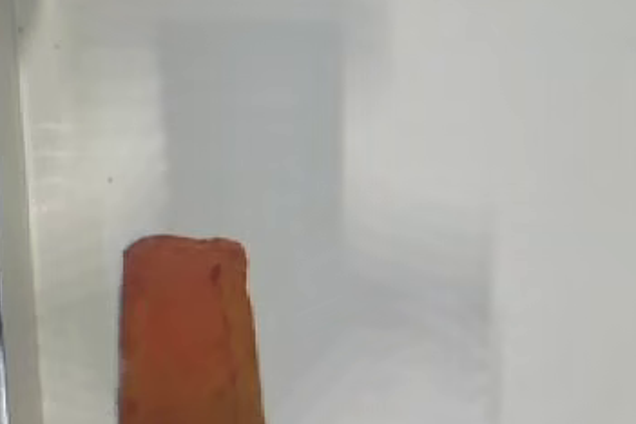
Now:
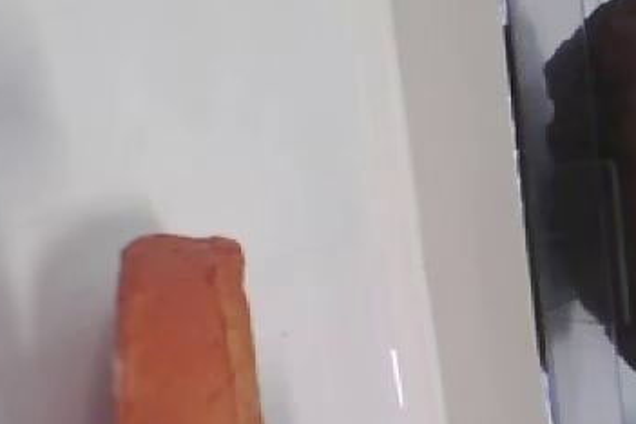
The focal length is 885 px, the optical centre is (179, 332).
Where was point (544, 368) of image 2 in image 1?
out of view
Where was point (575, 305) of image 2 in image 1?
out of view
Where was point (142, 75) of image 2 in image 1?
out of view
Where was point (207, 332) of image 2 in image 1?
moved
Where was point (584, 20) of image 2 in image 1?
out of view
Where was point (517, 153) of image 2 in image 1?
out of view
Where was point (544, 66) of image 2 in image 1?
out of view
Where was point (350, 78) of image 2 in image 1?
out of view
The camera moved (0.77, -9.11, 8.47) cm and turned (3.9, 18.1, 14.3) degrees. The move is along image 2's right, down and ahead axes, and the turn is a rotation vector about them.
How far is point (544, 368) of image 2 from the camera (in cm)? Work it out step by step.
In image 1: out of view, so can't triangulate
Estimated depth ≈ 21.0 cm
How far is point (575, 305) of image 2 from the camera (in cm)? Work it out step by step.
In image 1: out of view, so can't triangulate
Estimated depth ≈ 23.2 cm
